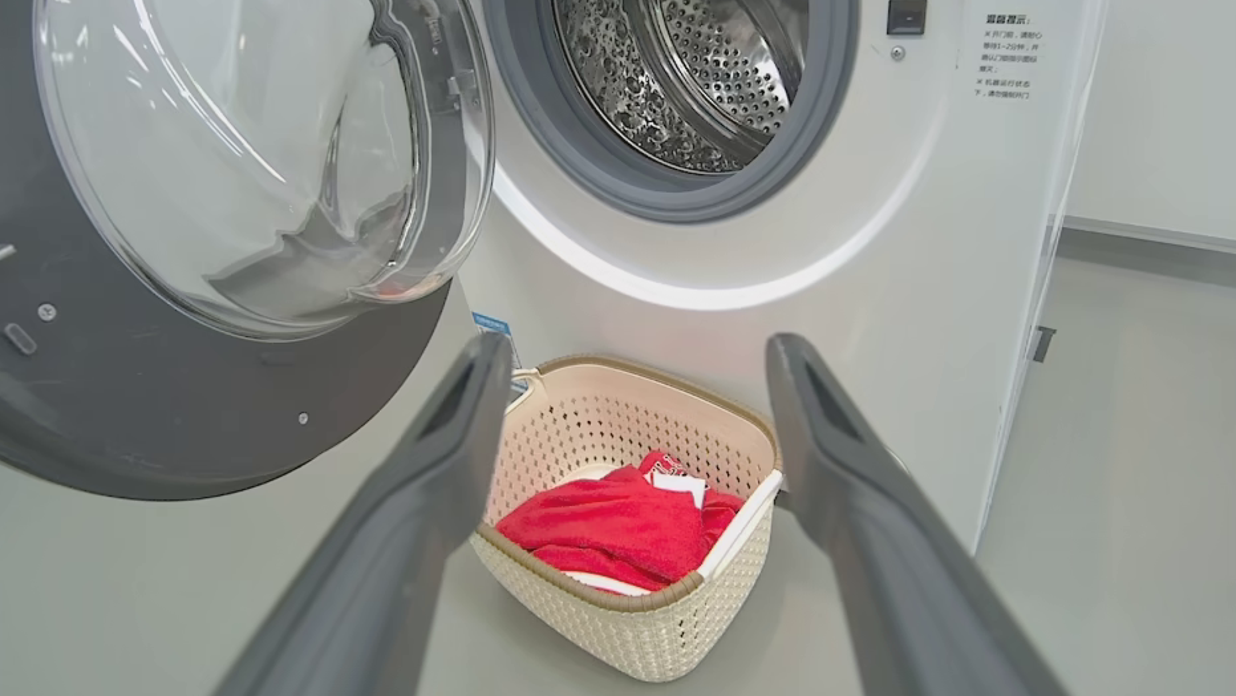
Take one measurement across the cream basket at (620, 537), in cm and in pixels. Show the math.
Actual size ≈ 25.8 cm
Endpoints: (590, 653), (664, 375)
Size in pixels = √((664 - 590)² + (653 - 375)²) = 288 px
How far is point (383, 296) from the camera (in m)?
0.395
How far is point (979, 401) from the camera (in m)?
0.482
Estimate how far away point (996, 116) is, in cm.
37.5
